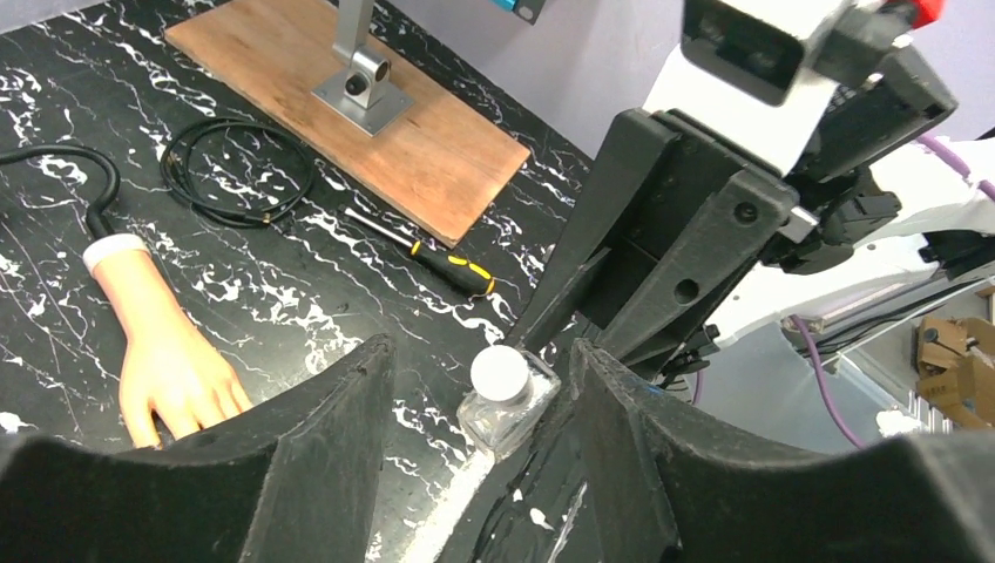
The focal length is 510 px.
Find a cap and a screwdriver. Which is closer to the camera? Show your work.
Cap: pixel (499, 368), depth ≈ 14.8 cm
Screwdriver: pixel (467, 276), depth ≈ 59.0 cm
Comparison: 14.8 < 59.0
Answer: cap
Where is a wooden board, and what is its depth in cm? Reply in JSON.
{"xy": [440, 161], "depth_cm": 67.6}
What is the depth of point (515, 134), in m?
0.778
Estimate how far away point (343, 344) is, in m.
0.523
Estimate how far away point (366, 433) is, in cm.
11.4
